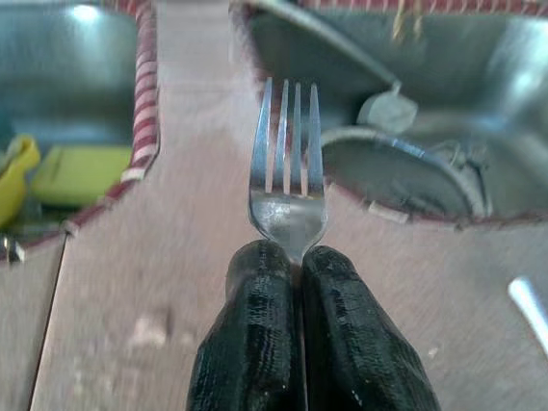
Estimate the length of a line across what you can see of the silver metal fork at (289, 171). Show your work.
True size ≈ 2.3 cm
Opposite edges: (251, 175), (322, 169)
Size in the image = √((322 - 251)² + (175 - 169)²) = 71 px
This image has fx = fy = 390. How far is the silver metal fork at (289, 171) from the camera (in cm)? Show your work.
Distance from the camera = focal length × true size / size in the image = 390 × 2.3 / 71 = 12.6 cm
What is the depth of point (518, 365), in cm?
13.1
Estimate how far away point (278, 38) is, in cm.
40.1
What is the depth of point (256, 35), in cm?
38.4
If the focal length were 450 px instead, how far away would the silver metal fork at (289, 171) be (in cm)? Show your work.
Distance from the camera = focal length × true size / size in the image = 450 × 2.3 / 71 = 14.6 cm
